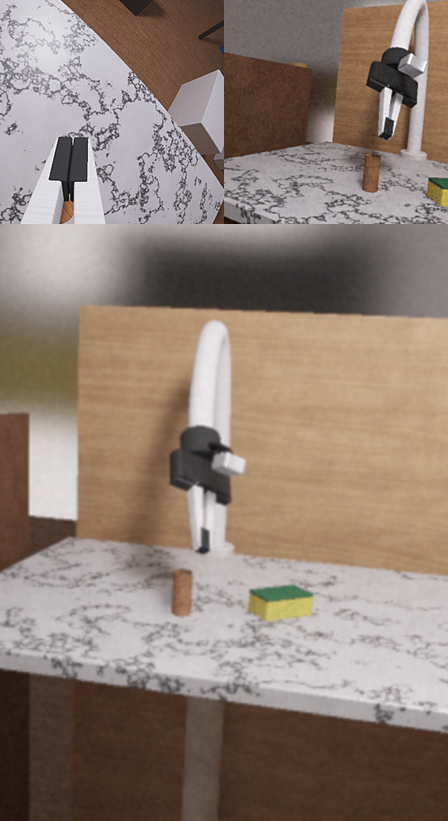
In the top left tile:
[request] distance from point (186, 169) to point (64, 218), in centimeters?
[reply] roughly 27.4 cm
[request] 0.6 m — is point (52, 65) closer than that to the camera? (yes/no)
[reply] yes
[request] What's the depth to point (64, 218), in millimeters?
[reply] roughly 156 mm
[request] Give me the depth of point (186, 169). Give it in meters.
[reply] roughly 0.347 m
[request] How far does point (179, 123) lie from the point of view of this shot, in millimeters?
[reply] roughly 1260 mm
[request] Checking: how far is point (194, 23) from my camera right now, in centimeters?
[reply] roughly 213.4 cm
